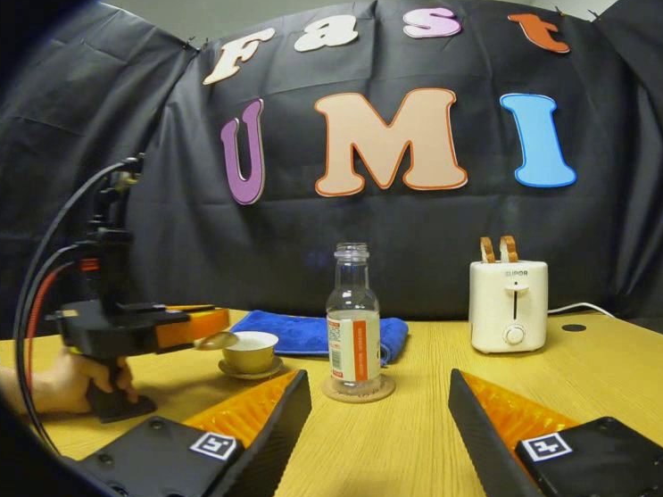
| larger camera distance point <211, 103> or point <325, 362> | Point <211, 103> |
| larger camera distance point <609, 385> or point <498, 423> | Point <609, 385> |
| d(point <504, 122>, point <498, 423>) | 0.779m |
